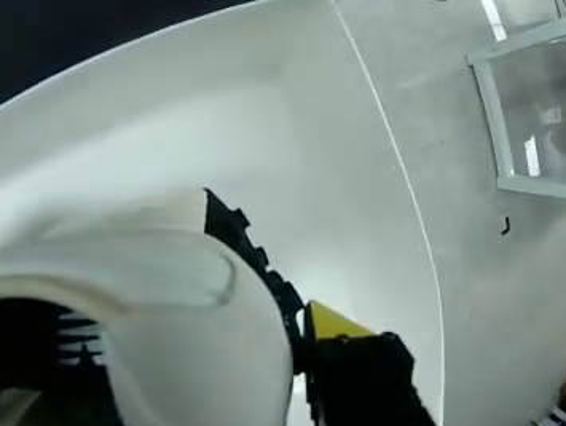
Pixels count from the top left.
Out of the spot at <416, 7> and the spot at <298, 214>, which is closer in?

The spot at <298, 214>

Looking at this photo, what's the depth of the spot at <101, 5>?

22.8 cm

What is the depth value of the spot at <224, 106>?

25.7 cm

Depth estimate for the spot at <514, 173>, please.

111.5 cm

